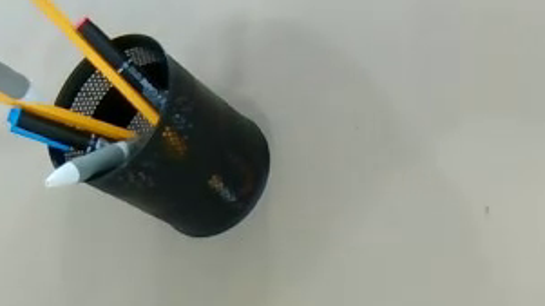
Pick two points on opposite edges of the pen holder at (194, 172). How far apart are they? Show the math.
Real span ≈ 12.5 cm
Edges: (72, 72), (245, 215)
Span in the image = √((245 - 72)² + (215 - 72)²) = 224 px
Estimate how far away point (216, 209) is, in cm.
35.9
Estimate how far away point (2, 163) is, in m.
0.507
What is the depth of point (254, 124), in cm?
38.0
